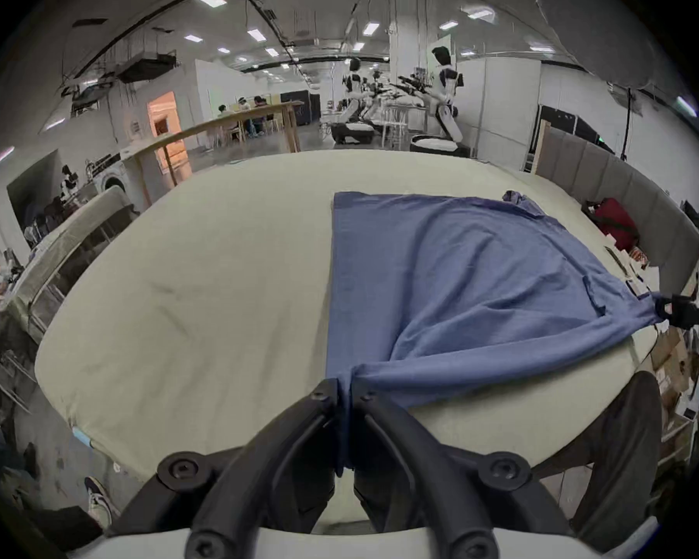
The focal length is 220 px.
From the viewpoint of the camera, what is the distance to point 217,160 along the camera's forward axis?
3730 mm

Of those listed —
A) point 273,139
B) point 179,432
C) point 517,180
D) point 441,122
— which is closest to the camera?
point 179,432

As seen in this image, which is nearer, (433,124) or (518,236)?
(518,236)

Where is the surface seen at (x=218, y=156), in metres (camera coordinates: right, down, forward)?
(-3.002, -2.886, 4.012)

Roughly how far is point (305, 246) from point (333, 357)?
0.190 meters

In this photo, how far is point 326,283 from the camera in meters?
0.267

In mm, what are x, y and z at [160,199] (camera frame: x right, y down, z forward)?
(-790, -343, 658)

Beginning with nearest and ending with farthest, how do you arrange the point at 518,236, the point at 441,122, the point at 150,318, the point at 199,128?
the point at 150,318, the point at 518,236, the point at 199,128, the point at 441,122

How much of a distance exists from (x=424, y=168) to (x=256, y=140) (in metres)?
5.971

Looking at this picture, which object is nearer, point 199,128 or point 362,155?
point 362,155

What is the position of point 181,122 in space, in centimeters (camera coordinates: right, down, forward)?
(-476.7, -459.2, 400.4)

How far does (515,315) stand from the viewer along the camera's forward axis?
0.647 ft

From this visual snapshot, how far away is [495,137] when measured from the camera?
2227mm

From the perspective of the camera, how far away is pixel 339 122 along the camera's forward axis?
10.041 ft

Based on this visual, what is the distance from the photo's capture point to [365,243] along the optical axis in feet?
1.058

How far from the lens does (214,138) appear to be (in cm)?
463.1

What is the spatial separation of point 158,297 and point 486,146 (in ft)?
12.337

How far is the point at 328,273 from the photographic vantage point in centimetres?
28.0

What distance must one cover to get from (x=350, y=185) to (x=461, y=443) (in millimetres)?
553

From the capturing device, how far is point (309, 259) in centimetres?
30.2

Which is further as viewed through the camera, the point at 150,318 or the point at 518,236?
the point at 518,236

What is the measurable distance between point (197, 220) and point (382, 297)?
475mm

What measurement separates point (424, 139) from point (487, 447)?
277.9 centimetres
